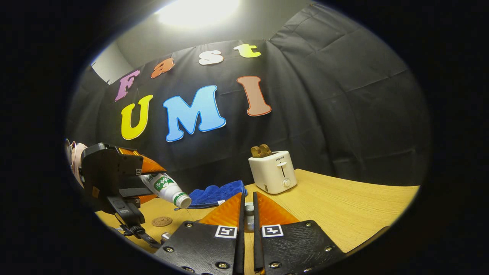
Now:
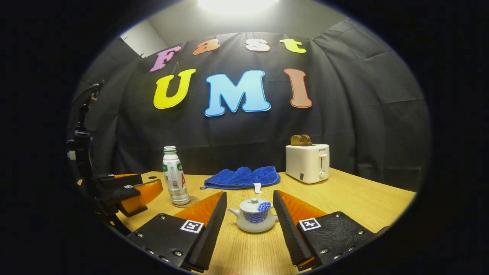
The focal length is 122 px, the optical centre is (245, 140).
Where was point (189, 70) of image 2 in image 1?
[147, 97]
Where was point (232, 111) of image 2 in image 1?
[190, 133]
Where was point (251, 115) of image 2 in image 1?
[209, 134]
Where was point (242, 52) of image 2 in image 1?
[195, 69]
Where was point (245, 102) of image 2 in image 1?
[200, 122]
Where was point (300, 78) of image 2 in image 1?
[254, 84]
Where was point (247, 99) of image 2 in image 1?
[202, 118]
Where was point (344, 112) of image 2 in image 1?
[306, 110]
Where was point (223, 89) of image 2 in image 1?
[179, 112]
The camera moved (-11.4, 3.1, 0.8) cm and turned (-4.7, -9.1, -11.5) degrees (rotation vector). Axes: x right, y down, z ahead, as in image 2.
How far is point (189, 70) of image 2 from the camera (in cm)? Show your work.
Match in image 1: (147, 97)
Lens distortion: too large to triangulate
Estimated depth ≈ 67.2 cm
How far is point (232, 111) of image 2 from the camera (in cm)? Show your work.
Match in image 1: (190, 133)
Lens distortion: too large to triangulate
Estimated depth ≈ 67.2 cm
